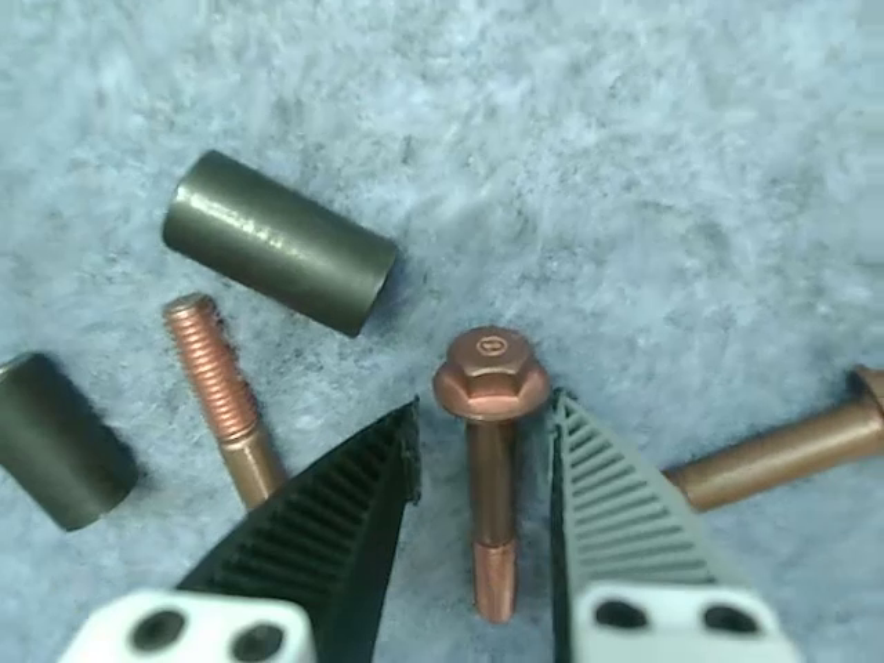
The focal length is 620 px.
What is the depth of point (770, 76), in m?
0.095
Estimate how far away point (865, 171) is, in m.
0.100
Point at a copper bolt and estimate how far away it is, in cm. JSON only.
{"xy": [846, 434], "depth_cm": 11.1}
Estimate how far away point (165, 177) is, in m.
0.108
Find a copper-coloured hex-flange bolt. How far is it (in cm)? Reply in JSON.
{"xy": [225, 397], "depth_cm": 11.9}
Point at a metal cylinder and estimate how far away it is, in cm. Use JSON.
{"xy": [238, 221], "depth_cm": 9.5}
